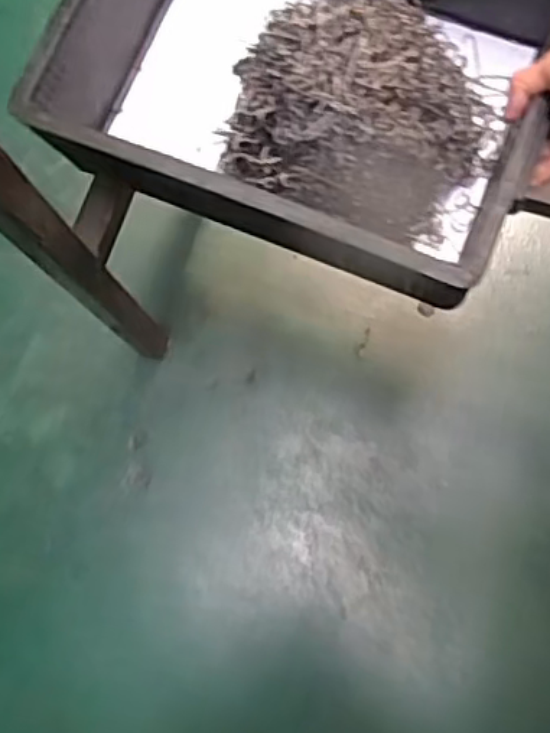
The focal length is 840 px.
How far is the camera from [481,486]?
97.4 cm

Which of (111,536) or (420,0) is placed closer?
(420,0)

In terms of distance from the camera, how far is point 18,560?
1.005m

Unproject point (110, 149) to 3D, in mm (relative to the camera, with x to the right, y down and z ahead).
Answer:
(-109, -146, 554)

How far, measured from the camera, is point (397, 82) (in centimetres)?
53.3

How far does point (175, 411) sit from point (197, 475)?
0.254 feet

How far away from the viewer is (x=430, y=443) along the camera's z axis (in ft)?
3.252

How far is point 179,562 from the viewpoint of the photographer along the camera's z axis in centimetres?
99.9

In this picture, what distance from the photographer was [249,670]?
3.204ft

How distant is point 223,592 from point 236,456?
149mm

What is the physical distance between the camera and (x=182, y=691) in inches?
38.71

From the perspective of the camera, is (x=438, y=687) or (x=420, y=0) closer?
(x=420, y=0)

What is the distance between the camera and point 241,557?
98.9 cm

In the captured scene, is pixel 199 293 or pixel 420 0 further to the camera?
pixel 199 293

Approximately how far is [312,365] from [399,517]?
0.661 feet

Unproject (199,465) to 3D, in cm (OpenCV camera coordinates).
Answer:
(-8.4, 11.1, 100.2)

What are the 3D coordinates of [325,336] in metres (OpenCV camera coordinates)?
(0.063, -0.038, 1.022)

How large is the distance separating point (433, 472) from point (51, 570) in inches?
17.59

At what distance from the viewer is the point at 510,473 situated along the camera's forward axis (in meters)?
0.975

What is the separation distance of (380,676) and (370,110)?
671 millimetres

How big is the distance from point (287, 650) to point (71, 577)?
25.6 centimetres
